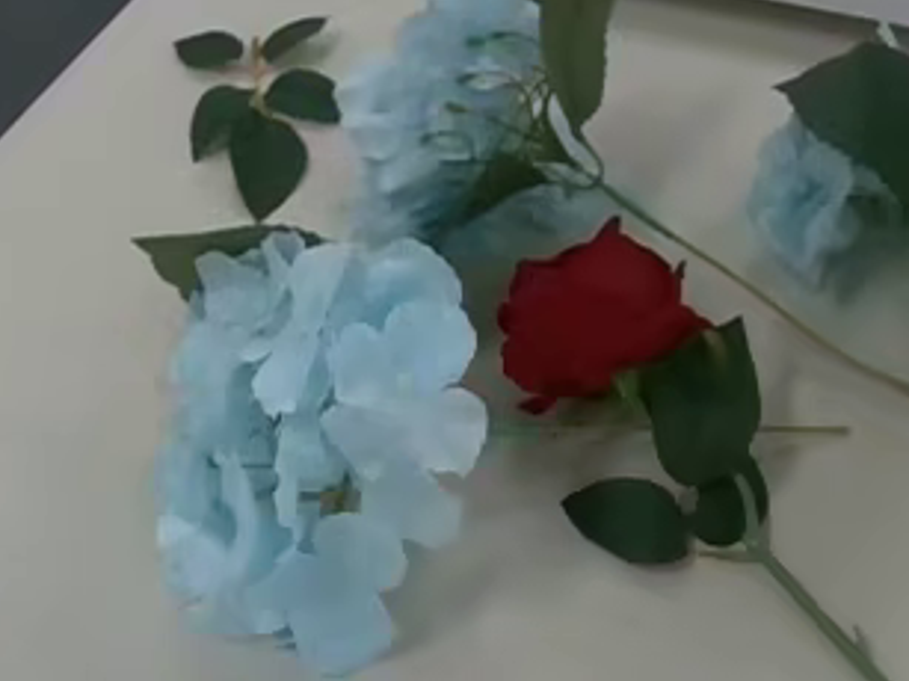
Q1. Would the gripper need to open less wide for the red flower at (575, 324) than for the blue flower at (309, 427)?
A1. yes

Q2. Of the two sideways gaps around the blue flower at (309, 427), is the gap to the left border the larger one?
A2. no

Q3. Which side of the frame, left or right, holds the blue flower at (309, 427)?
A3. left

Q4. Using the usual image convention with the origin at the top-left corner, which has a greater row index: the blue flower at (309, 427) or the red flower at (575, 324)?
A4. the blue flower

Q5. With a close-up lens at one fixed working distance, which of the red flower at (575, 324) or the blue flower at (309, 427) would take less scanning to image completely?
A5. the red flower

